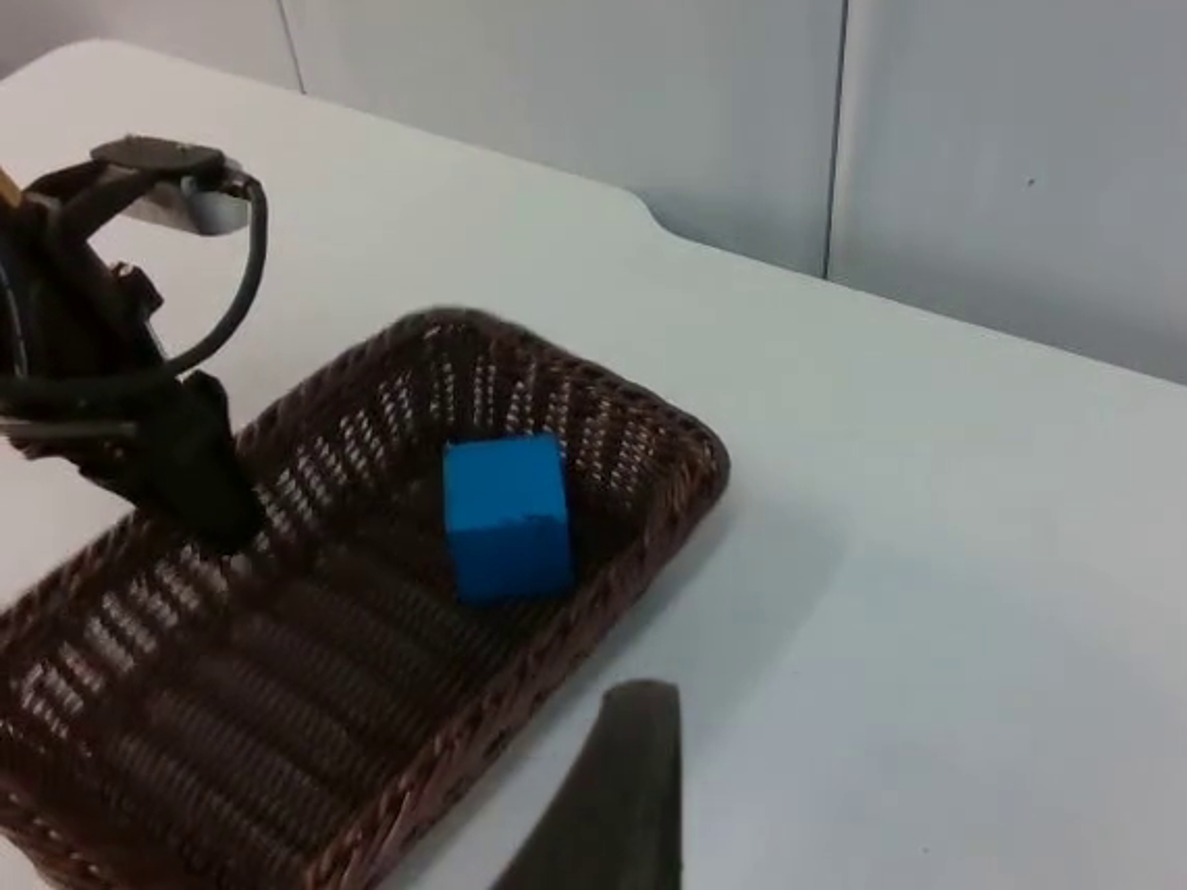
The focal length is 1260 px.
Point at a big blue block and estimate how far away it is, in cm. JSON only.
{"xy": [506, 510], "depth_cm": 51.9}
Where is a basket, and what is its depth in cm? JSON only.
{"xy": [260, 718], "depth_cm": 51.7}
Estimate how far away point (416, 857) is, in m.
0.487
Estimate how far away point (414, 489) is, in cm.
60.6
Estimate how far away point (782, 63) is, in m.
0.684
